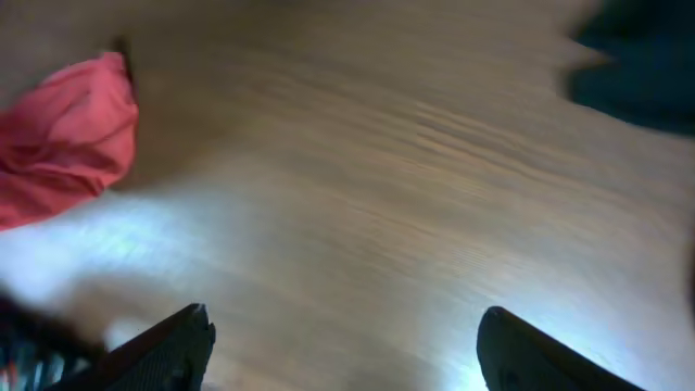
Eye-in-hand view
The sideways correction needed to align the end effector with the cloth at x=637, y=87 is 0.217 metres to the right.
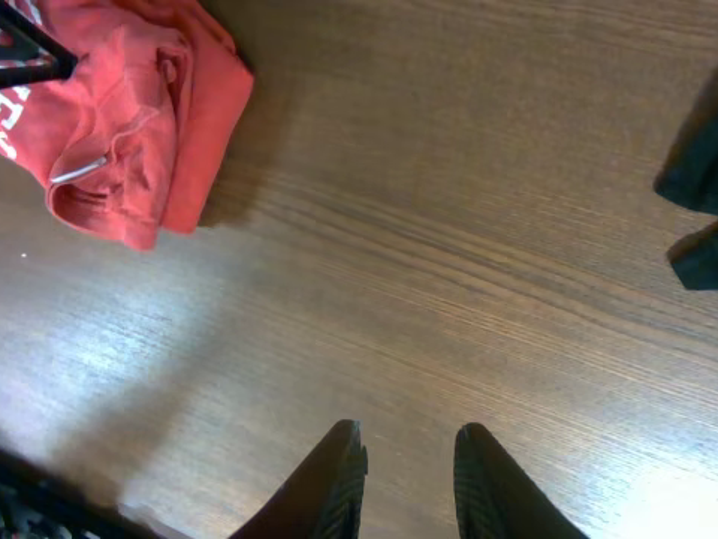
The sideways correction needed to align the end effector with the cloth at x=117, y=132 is 0.199 metres to the left.
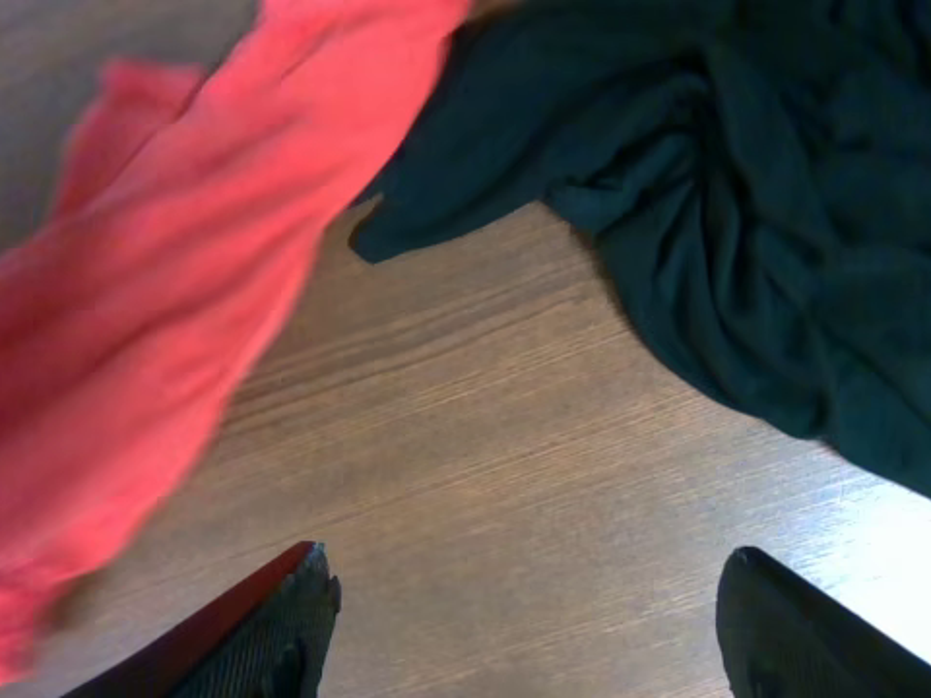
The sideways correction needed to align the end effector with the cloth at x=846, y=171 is 0.171 metres to the right.
